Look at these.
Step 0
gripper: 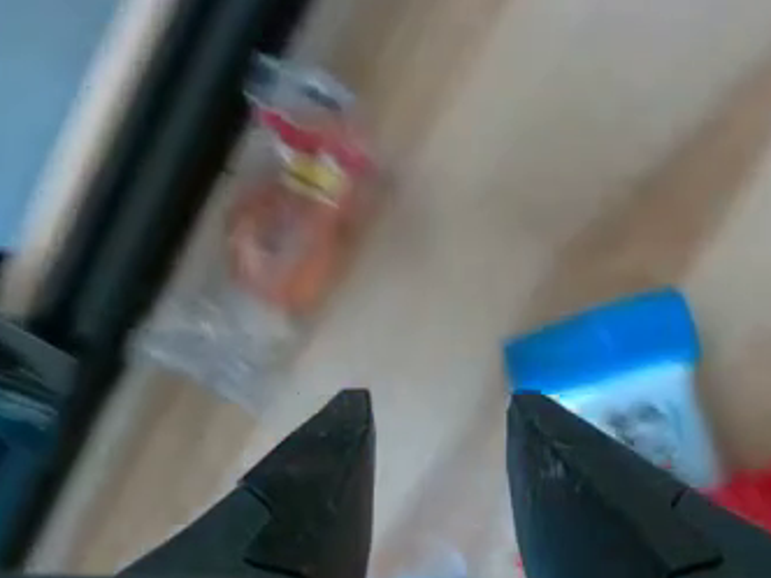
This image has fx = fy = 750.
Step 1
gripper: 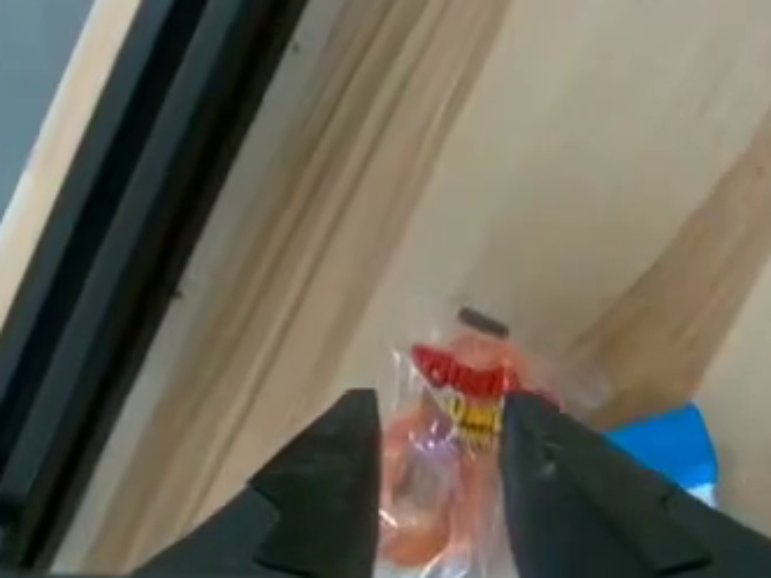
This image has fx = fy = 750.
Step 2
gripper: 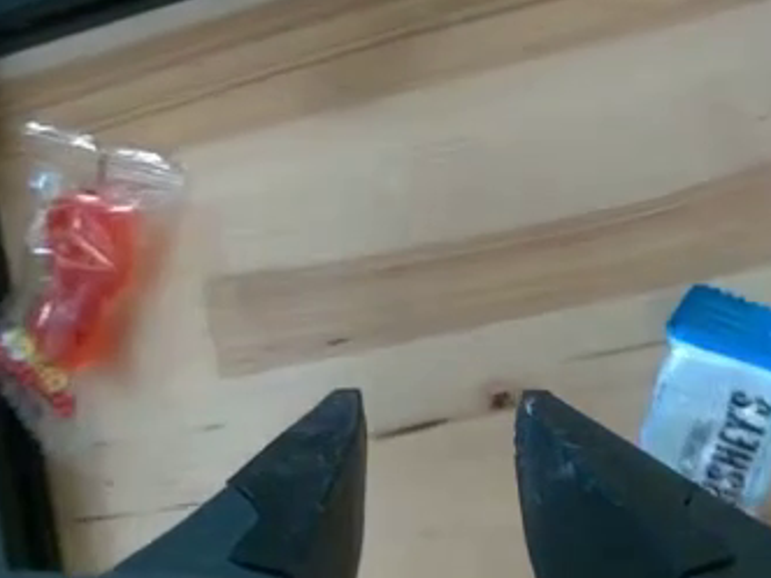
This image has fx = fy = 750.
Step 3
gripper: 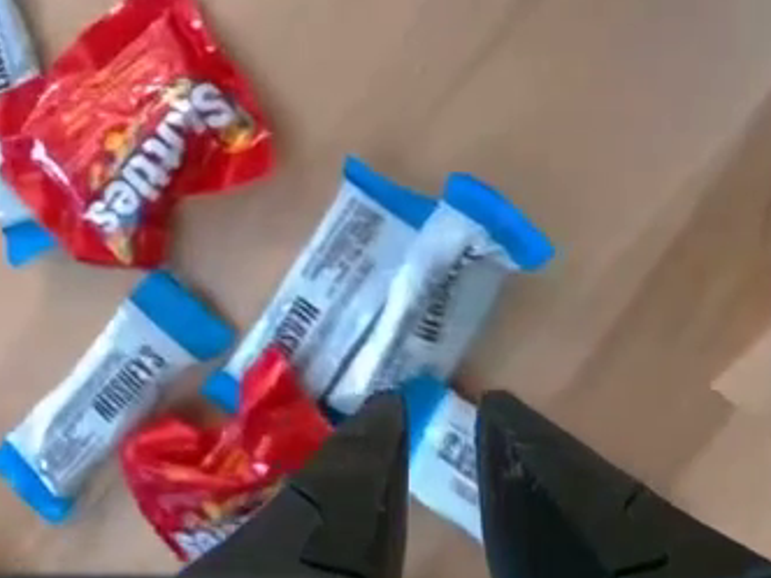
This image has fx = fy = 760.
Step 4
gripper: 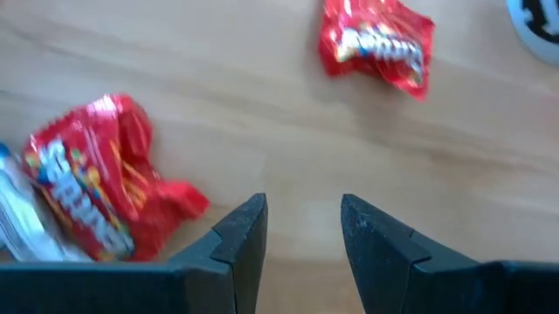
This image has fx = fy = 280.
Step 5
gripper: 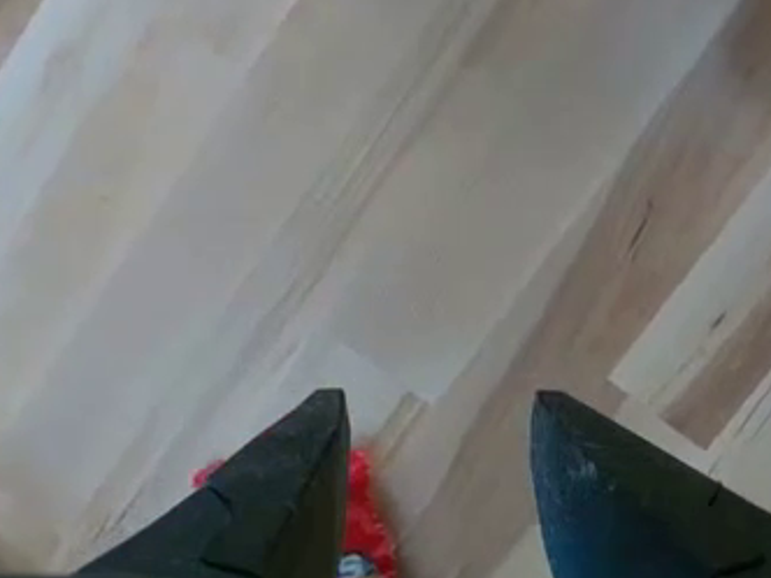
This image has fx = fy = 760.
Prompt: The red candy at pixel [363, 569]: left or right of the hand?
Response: left

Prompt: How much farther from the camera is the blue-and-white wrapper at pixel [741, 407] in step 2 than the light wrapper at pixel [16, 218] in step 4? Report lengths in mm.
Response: 38 millimetres

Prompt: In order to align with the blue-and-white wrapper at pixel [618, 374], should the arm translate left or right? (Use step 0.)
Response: right

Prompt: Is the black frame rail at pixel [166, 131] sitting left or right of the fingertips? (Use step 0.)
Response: left

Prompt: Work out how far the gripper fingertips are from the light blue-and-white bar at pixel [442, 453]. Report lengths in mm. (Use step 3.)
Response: 106 millimetres

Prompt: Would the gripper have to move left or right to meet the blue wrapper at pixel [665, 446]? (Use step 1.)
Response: right

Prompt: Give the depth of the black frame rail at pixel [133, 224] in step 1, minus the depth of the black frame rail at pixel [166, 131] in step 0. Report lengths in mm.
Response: -22 millimetres

